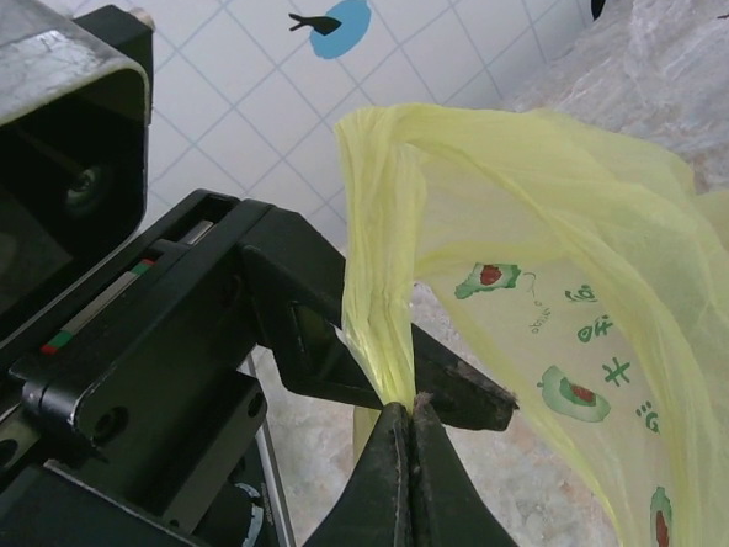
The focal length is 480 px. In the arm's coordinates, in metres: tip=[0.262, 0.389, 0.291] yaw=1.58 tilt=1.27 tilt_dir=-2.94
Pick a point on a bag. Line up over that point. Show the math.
Bag: pixel (382, 325)
Spot straight below the gripper: below the picture
Offset right in the picture ≈ -0.008 m
Offset up in the picture ≈ 0.027 m
Picture right, in the arm's axes = (cos(yaw), sin(yaw)) = (cos(1.58), sin(1.58)) = (-0.009, 1.000)
Picture up, in the arm's axes = (-sin(yaw), cos(yaw)) = (-1.000, -0.009)
Move = offset right × picture right + offset up × picture up = -0.008 × (-0.009, 1.000) + 0.027 × (-1.000, -0.009) = (-0.027, -0.008) m
Goal = tip + move = (0.262, 0.389) + (-0.027, -0.008) = (0.235, 0.381) m
Length of the move = √((-0.027)² + (-0.008)²) = 0.028 m
Already lined up (within 0.02 m)? 0.028 ≥ 0.02, so no
